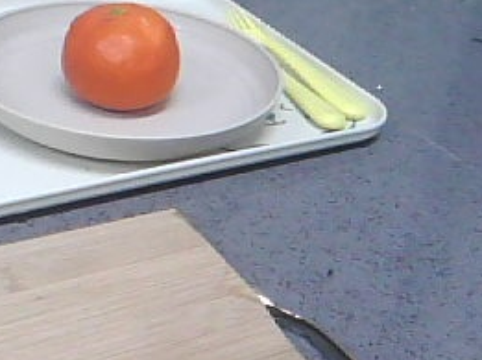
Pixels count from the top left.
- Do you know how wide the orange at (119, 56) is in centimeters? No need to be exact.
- About 7 centimeters
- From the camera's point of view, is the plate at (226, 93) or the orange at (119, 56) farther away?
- The plate
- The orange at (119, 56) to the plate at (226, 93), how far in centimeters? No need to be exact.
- About 10 centimeters
